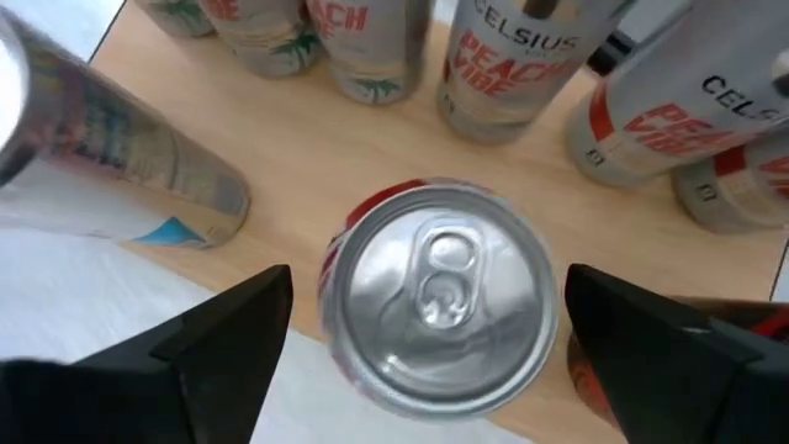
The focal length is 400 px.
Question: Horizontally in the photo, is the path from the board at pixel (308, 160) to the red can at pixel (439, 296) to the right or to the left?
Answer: right

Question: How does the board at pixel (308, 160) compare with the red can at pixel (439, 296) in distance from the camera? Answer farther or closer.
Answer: farther

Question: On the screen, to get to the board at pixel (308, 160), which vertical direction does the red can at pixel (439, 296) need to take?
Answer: up

